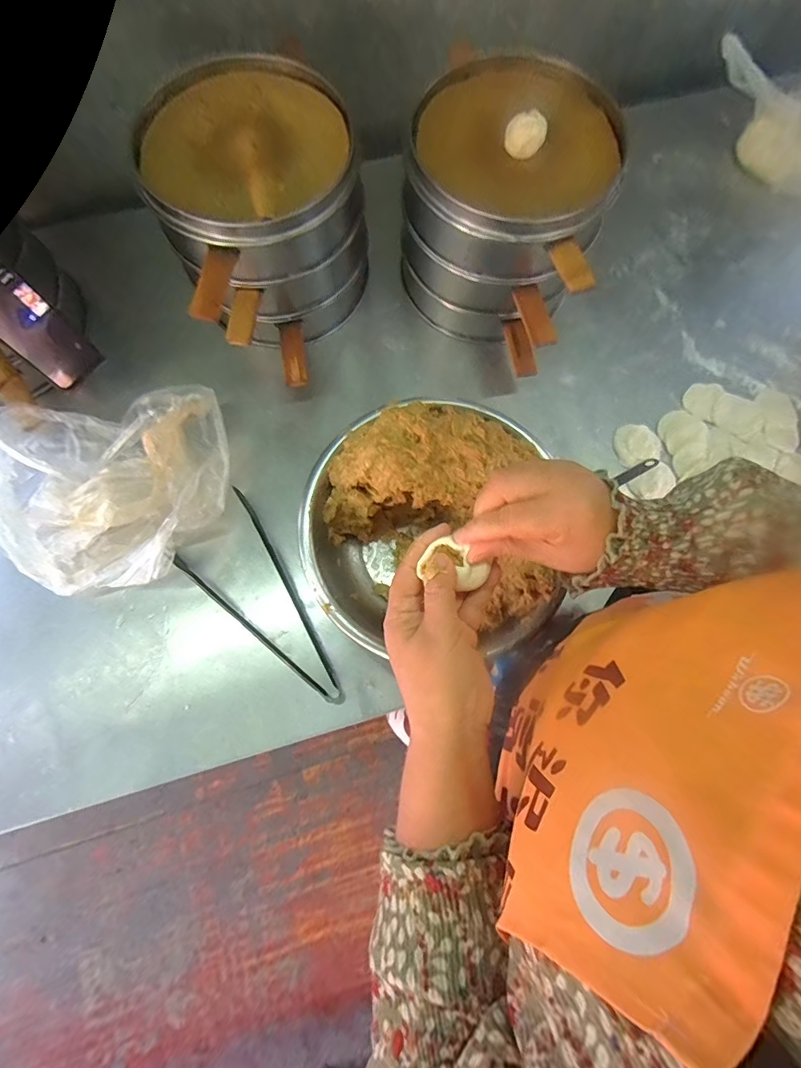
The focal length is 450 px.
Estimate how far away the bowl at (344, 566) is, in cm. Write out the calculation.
Endpoints: (311, 591), (561, 591)
True size ≈ 27.7 cm
Apparent size = 561 − 311 = 250 px
Distance from the camera = focal length × true size / apparent size = 450 × 27.7 / 250 = 49.9 cm
